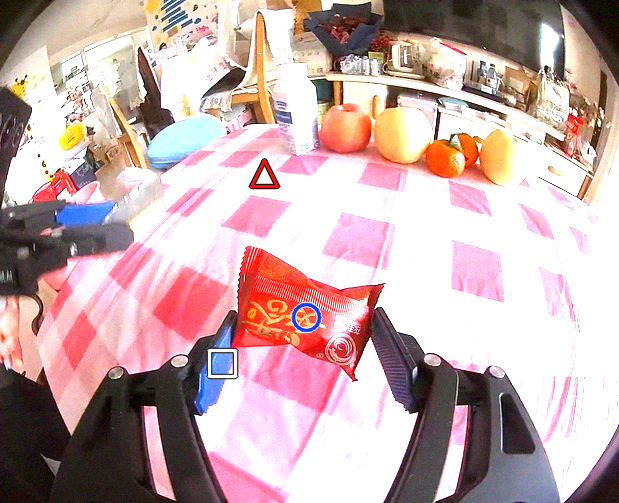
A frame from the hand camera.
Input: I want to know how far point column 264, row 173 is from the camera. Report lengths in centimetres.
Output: 29.9 centimeters or so.
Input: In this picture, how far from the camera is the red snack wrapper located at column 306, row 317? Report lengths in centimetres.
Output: 10.2 centimeters or so.
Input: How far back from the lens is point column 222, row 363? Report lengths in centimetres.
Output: The camera is 8.6 centimeters from point column 222, row 363.
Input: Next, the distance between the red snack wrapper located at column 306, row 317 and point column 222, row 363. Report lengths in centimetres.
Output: Close to 4.2 centimeters.
